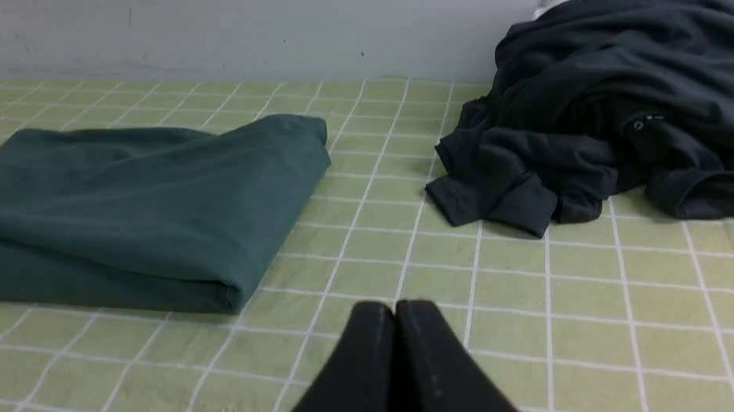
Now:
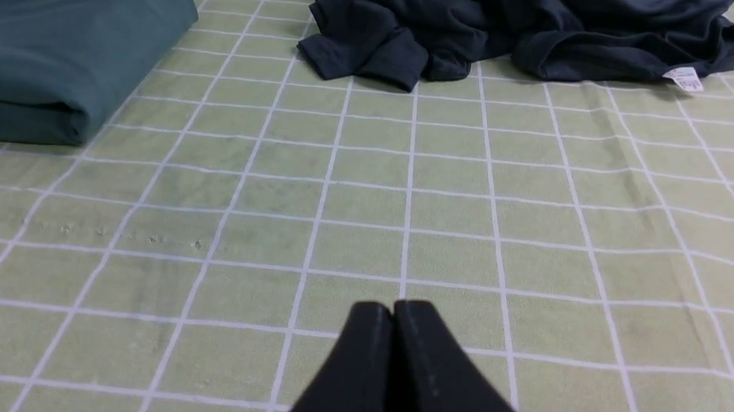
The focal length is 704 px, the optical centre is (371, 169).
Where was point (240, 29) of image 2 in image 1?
[369, 171]
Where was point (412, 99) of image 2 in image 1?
[544, 246]
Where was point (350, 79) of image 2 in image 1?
[479, 224]
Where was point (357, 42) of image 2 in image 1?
[484, 185]
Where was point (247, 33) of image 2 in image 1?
[377, 174]
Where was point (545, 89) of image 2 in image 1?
[684, 229]
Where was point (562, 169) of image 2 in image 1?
[711, 333]
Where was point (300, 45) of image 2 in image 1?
[428, 188]
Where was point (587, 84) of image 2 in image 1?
[730, 222]
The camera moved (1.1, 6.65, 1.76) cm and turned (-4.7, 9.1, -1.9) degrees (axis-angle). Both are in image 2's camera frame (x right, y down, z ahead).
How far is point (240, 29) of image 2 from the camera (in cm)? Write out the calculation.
Match in image 1: (369, 171)
Lens distortion: small
Without the rotation = (369, 171) rotated by (4.7, -9.1, 1.9) degrees = (257, 111)
Parallax in y = 111 − 29 = 82 px
Pixels from centre = 111 − 169 = -58 px
Depth = (focal length × move down − pixels from centre × move ahead) / parallax = (704 × 6.65 − (-58) × 1.76) / 82 = (4681.6 − (-102.08)) / 82 = 4783.68 / 82 = 58.3 cm
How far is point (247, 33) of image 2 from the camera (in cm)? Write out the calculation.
Match in image 1: (377, 174)
Lens distortion: small
Without the rotation = (377, 174) rotated by (4.7, -9.1, 1.9) degrees = (265, 114)
Parallax in y = 114 − 33 = 81 px
Pixels from centre = 114 − 169 = -55 px
Depth = (focal length × move down − pixels from centre × move ahead) / parallax = (704 × 6.65 − (-55) × 1.76) / 81 = (4681.6 − (-96.8)) / 81 = 4778.4 / 81 = 59.0 cm
